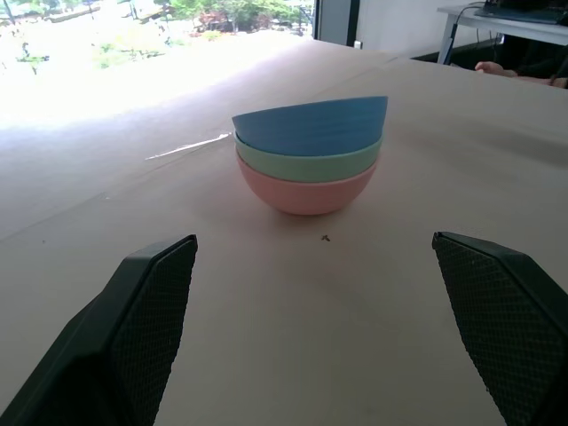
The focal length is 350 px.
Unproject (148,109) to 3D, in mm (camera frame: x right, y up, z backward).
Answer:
(-201, 156, -517)

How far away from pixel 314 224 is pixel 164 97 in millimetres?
391

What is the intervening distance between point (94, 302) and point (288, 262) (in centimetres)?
20.4

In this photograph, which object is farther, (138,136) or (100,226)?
(138,136)

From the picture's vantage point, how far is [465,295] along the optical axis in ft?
0.281

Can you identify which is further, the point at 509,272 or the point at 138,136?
the point at 138,136

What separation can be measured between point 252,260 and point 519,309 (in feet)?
0.690

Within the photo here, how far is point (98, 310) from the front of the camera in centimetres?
6.2

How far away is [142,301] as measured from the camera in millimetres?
66

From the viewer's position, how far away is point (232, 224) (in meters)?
0.299

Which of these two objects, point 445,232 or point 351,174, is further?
point 351,174

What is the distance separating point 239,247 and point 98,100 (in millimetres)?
426

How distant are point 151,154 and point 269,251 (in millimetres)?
219

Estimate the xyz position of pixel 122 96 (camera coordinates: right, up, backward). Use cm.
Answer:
(-26.2, 19.2, -56.5)

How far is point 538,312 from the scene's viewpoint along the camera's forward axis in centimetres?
6.3

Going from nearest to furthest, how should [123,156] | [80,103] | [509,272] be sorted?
[509,272] < [123,156] < [80,103]

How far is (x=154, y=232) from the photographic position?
11.60 inches

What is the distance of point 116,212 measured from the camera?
317 millimetres

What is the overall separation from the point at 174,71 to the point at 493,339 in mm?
719

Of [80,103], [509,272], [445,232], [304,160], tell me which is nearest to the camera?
[509,272]

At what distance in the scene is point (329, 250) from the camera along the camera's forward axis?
272 mm

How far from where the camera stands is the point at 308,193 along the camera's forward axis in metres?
0.275

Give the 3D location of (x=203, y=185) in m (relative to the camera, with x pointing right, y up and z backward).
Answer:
(-0.081, 0.030, -0.352)
